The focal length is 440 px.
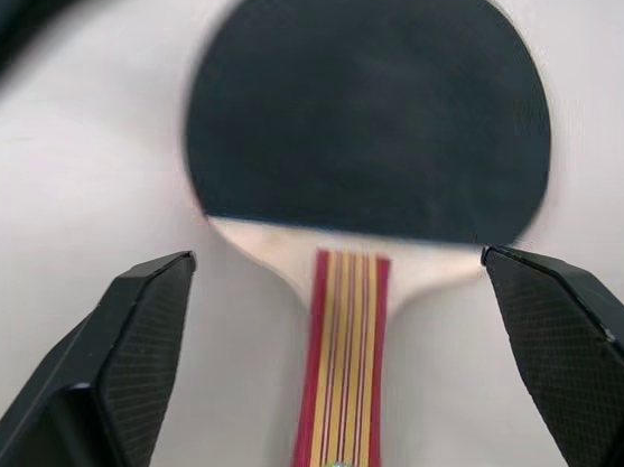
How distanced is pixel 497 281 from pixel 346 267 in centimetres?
5.9

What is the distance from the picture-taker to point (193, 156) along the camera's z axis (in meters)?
0.170

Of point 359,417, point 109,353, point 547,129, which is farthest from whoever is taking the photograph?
point 547,129

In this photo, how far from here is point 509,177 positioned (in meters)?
0.178

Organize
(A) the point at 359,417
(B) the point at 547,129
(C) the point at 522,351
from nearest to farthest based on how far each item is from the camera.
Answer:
1. (C) the point at 522,351
2. (A) the point at 359,417
3. (B) the point at 547,129

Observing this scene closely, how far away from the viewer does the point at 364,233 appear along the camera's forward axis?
166 mm

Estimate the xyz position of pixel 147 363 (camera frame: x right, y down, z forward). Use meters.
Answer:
(-0.027, 0.022, 0.072)

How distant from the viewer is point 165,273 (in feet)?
0.273

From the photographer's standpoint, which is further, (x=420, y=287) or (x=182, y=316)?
(x=420, y=287)

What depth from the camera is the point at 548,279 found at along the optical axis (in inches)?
3.16

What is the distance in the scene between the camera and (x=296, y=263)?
0.527 feet

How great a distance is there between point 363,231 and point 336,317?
0.121 ft

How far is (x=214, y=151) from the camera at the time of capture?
6.72 inches

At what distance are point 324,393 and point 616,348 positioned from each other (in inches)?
3.52

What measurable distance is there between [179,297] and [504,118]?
0.154m

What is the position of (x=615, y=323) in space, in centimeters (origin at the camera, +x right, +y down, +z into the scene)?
(4.6, 1.4, 6.8)

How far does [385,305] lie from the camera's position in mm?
149

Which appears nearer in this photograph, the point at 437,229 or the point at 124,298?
the point at 124,298

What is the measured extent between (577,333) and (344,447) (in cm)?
8.4

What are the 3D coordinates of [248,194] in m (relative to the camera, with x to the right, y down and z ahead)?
(-0.024, -0.015, 0.167)

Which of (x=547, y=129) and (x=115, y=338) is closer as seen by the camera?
(x=115, y=338)

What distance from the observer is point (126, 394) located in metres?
0.064
